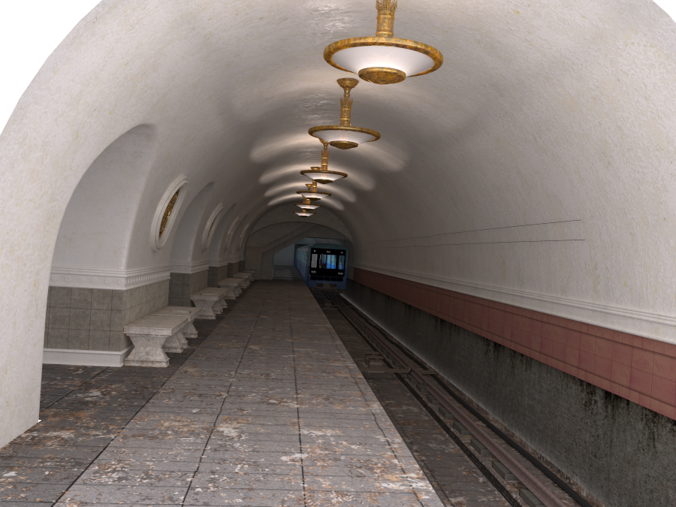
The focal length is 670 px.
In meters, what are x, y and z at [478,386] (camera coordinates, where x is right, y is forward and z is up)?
(2.59, 12.18, -2.44)

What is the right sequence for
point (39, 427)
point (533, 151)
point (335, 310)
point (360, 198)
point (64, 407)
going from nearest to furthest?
point (39, 427) → point (64, 407) → point (533, 151) → point (360, 198) → point (335, 310)

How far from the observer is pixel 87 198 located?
8.35 meters

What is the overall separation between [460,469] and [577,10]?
5.97 meters

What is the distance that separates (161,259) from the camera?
11.0m

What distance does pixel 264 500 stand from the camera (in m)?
4.27

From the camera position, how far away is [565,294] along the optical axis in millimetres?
8397

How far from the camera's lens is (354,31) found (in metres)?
7.17

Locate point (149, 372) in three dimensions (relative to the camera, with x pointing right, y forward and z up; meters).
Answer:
(-2.33, 8.27, -1.46)

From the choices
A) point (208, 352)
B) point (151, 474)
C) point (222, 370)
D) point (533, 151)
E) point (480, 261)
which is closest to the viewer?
point (151, 474)

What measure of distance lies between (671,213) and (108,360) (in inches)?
262

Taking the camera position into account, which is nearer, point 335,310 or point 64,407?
point 64,407

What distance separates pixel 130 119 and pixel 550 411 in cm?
645

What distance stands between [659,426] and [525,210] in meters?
3.75

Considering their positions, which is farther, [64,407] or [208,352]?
[208,352]

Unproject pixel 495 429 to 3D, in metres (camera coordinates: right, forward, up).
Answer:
(2.44, 10.27, -2.72)

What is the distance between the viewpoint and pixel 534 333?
30.8 ft

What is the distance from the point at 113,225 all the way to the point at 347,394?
3.64 meters

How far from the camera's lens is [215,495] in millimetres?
4316

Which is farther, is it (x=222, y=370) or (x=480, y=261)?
(x=480, y=261)

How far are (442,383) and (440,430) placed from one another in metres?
3.11

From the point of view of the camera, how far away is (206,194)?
45.5 ft

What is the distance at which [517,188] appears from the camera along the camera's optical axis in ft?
30.3
